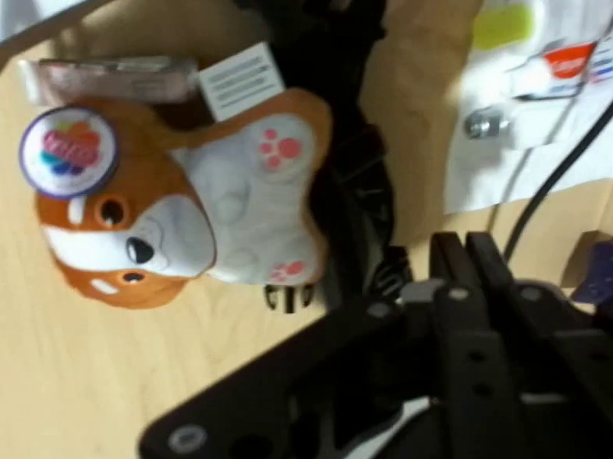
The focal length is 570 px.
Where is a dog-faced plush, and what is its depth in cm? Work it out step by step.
Pixel: (196, 210)
Opposite edges: (37, 206), (307, 195)
Size in the image = √((307 − 37)² + (206 − 195)²) = 270 px
Physical size ≈ 11.1 cm
Distance from the camera = focal length × physical size / size in the image = 570 × 11.1 / 270 = 23.4 cm
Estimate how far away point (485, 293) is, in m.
0.144
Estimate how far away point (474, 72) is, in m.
0.348
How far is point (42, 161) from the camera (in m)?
0.212
